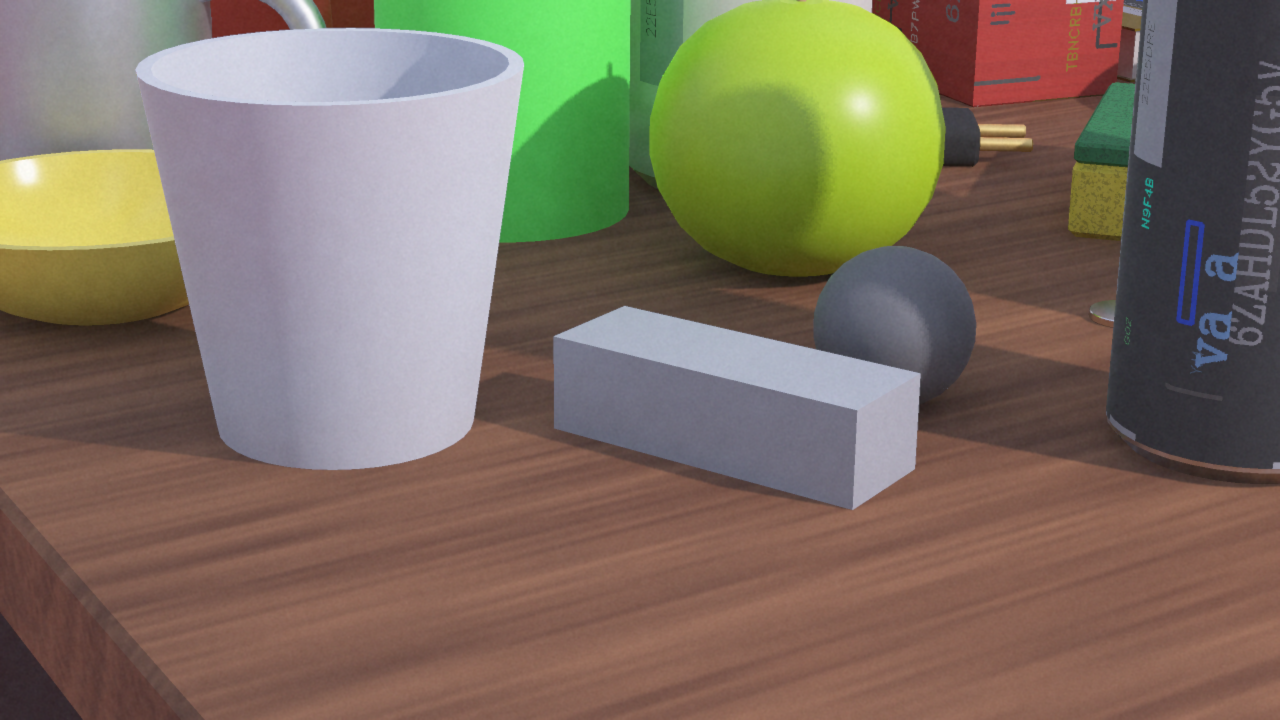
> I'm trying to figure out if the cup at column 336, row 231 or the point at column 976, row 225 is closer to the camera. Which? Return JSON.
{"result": "cup at column 336, row 231"}
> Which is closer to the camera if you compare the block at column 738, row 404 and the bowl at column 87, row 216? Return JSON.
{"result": "block"}
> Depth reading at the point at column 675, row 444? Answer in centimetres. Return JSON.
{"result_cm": 43}
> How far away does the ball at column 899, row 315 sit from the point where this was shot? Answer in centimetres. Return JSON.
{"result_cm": 44}
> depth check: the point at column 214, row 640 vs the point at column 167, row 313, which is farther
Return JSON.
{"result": "point at column 167, row 313"}
